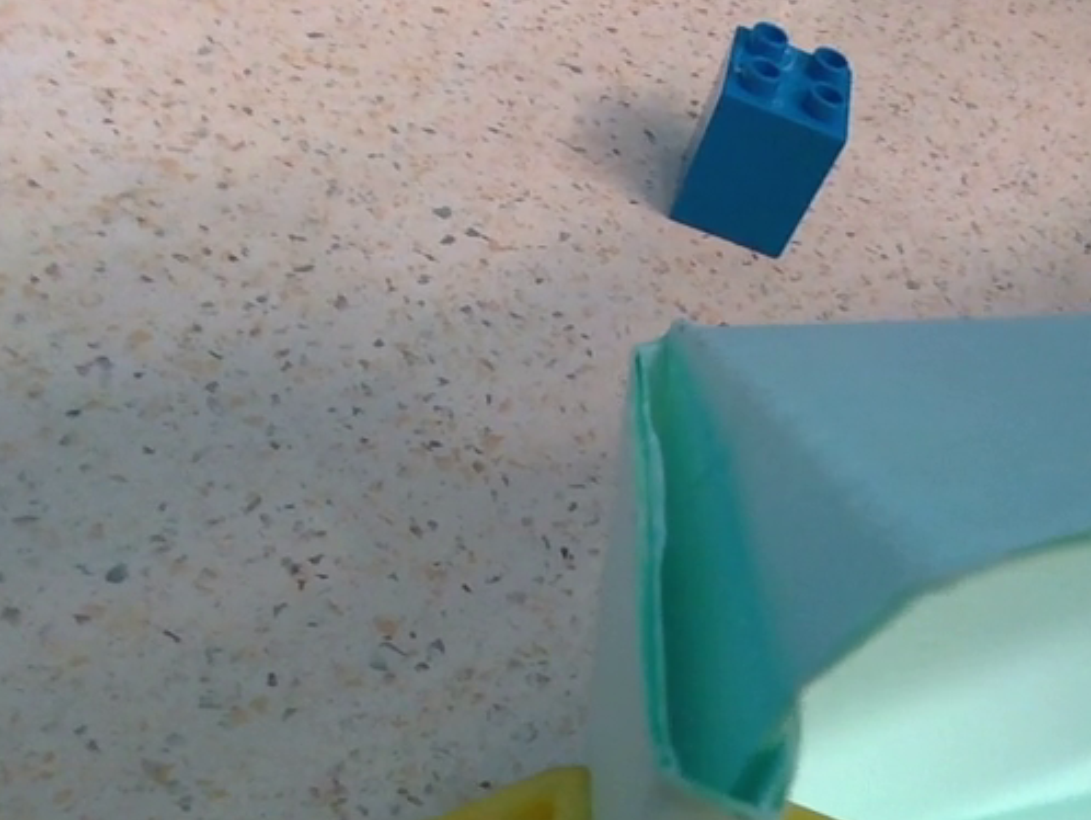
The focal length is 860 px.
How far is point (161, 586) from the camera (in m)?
0.141
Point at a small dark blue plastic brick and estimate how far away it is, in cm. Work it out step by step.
Position in the image: (776, 121)
Opposite edges: (703, 114), (831, 165)
Apparent span = sqrt((831 - 703)**2 + (165 - 114)**2) = 138 px
Actual span ~ 3.3 cm
Depth = focal length * actual span / apparent span = 860 * 3.3 / 138 = 20.6 cm
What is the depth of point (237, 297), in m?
0.175
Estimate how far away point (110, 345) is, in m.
0.161
